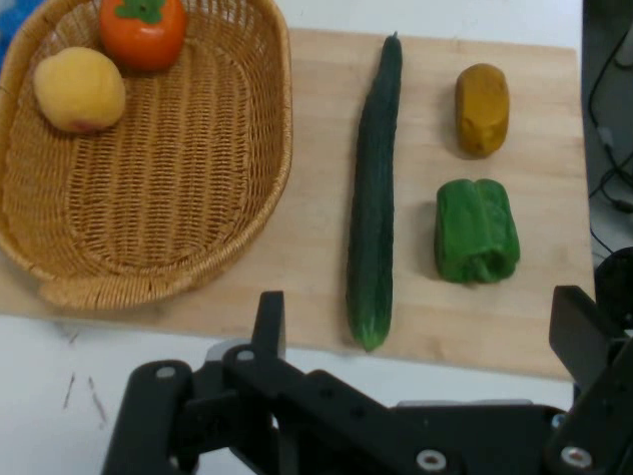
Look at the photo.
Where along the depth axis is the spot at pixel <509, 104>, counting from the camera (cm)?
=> Roughly 56.5 centimeters
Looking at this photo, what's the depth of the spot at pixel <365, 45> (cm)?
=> Roughly 66.5 centimeters
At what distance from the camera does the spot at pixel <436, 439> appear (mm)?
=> Roughly 98 millimeters
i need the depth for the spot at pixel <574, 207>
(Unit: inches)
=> Roughly 22.4 inches
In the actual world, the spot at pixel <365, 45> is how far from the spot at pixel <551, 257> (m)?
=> Roughly 0.301 meters
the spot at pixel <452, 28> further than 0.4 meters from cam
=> Yes
